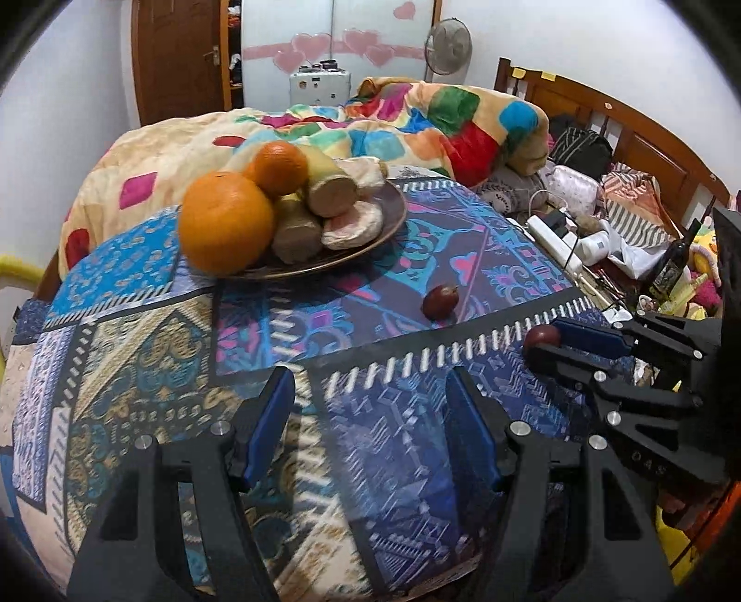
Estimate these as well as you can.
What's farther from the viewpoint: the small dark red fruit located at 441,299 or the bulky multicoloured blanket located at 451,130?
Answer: bulky multicoloured blanket
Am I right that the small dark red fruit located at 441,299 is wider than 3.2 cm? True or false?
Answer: false
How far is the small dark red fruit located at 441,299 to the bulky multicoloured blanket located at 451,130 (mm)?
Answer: 635
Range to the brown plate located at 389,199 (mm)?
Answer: 244
